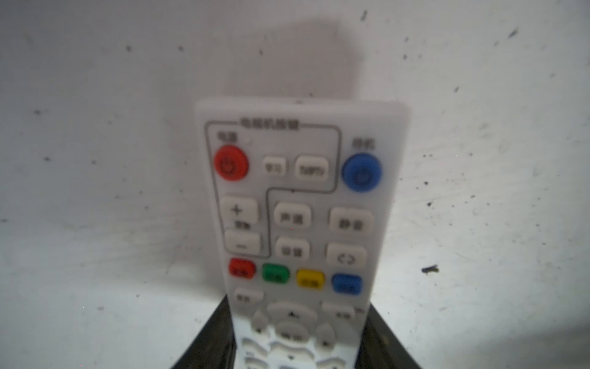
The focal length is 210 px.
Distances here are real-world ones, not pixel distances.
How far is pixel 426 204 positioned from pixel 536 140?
40 mm

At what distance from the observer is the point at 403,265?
0.094m

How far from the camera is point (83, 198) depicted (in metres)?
0.068

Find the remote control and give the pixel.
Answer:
(296, 191)

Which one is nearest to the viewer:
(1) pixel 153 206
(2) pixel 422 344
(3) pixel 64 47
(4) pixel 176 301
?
(3) pixel 64 47

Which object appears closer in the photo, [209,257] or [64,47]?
[64,47]

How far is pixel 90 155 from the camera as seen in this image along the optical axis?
0.062 metres

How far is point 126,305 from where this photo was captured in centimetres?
9.1

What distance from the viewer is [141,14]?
0.049 metres

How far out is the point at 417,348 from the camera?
0.421 ft

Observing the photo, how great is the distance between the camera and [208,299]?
3.73 inches

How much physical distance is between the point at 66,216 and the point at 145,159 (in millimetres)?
36

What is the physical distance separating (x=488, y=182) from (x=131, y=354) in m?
0.181

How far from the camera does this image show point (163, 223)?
0.075 meters

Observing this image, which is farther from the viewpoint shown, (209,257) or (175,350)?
(175,350)

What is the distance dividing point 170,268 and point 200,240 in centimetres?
2.0

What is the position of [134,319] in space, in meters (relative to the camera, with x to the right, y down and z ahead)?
(-0.074, 0.061, 0.096)

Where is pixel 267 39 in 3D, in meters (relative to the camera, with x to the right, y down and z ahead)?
(-0.007, -0.034, 0.053)
